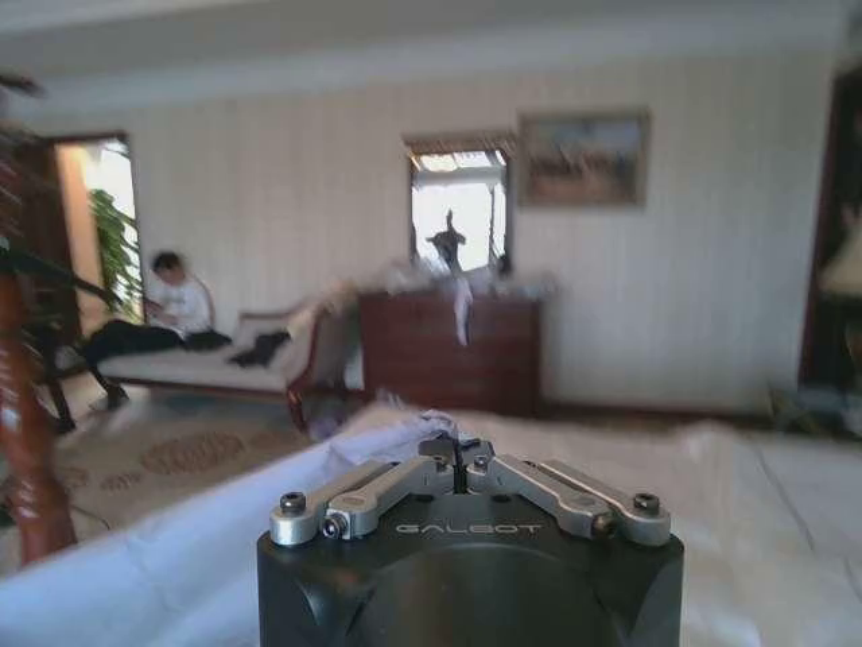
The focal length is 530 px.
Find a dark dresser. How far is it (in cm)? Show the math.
Pixel: (414, 357)
Opposite edges: (362, 347), (540, 357)
Span in the image = sqrt((540 - 362)**2 + (357 - 347)**2) = 178 px
Physical span ~ 115.0 cm
Distance = focal length * physical span / span in the image = 530 * 115.0 / 178 = 342.4 cm
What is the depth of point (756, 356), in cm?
333.6
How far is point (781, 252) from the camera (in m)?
3.193
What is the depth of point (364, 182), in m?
3.811
